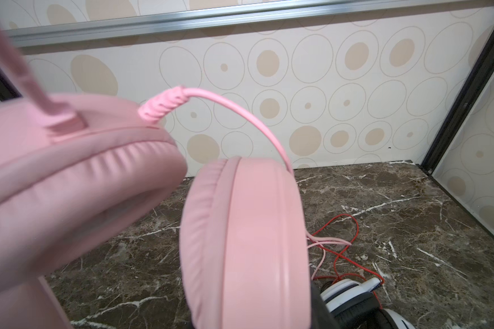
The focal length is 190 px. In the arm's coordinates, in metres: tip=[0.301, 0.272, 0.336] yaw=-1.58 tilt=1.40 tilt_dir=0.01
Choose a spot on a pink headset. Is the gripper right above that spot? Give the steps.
Pink headset: pixel (88, 163)
Spot straight below the gripper: (260, 276)
Gap right in the picture ≈ -0.068 m
Gap up in the picture ≈ 0.022 m
Picture right, in the arm's axes = (cos(yaw), sin(yaw)) = (cos(-1.58), sin(-1.58)) = (-0.009, -1.000)
Picture up, in the arm's axes = (-sin(yaw), cos(yaw)) = (1.000, -0.009)
Move = gap right × picture right + gap up × picture up = -0.068 × (-0.009, -1.000) + 0.022 × (1.000, -0.009) = (0.023, 0.068) m
Target = tip + move = (0.301, 0.272) + (0.023, 0.068) = (0.324, 0.340) m
Distance to move = √(0.023² + 0.068²) = 0.072 m
Lined up (within 0.02 m)? 0.072 ≥ 0.02, so no
